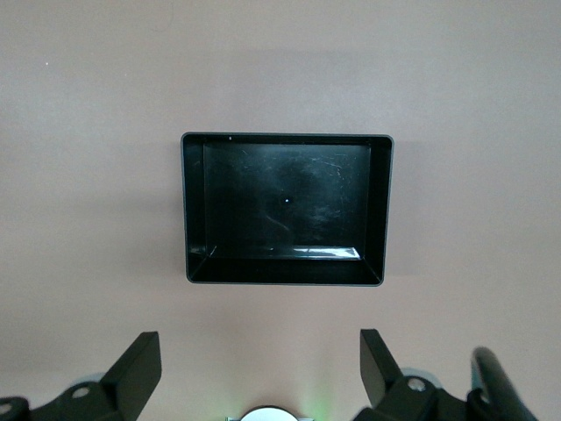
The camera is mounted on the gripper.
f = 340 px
Need depth of the point at <402, 377> from the camera. In centimetres, please.
=> 11.1
Between the point at <368, 300> and the point at <306, 280>, what's the distance? In centimetres, please.
=> 17.9
Judging from the image, how far is the point at <417, 134> from the point at <134, 68>? In centimetres, please.
=> 51.4
